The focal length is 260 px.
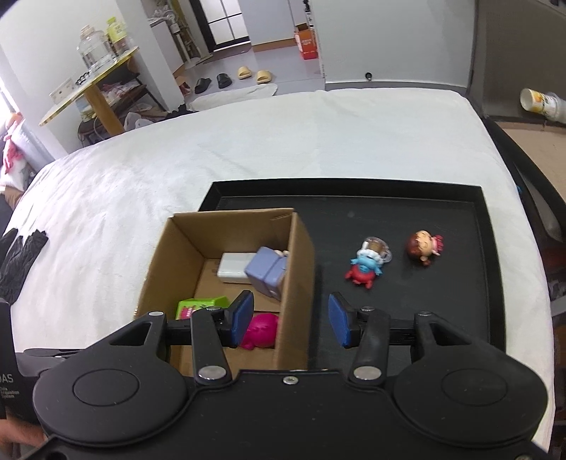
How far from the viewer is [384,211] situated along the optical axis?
1.022ft

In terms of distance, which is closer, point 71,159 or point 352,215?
point 352,215

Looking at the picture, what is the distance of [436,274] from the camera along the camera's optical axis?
0.838ft

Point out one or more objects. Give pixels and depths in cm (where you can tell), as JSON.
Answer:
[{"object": "paper cup", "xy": [541, 103]}, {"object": "cardboard sheet", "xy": [541, 148]}, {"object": "pink dinosaur toy", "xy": [259, 331], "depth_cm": 22.7}, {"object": "brown-haired doll", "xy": [422, 247], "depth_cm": 24.9}, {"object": "cardboard box", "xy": [301, 269], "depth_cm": 22.1}, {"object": "black tray", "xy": [407, 219], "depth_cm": 29.9}]

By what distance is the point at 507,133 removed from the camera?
1.139 feet

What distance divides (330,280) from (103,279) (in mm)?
359

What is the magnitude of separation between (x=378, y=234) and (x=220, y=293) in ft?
0.635

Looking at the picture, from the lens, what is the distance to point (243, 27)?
83.05 inches

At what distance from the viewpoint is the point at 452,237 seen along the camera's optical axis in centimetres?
27.2

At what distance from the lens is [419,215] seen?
0.298m

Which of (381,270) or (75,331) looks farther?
(75,331)

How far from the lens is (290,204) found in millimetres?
350

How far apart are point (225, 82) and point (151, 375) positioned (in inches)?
77.82

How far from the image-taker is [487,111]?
44.3 centimetres

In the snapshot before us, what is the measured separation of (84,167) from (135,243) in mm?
536

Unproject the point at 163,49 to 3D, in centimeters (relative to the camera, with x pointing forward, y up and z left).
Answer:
(182.9, 177.0, 121.0)

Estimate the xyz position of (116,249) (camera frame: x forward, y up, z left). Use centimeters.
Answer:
(38.1, -2.5, 29.9)

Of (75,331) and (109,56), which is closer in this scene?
(75,331)
